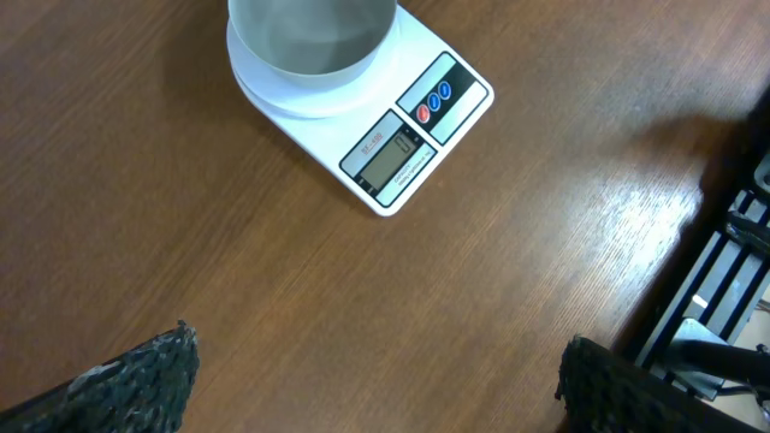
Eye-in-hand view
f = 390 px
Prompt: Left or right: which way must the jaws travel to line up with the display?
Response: Right.

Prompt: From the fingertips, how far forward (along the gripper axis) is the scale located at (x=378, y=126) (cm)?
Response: 26.0 centimeters.

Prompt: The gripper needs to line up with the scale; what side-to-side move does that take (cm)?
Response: Left: 0.6 centimeters.

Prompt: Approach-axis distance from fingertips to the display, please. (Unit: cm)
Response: 25.3 centimeters.

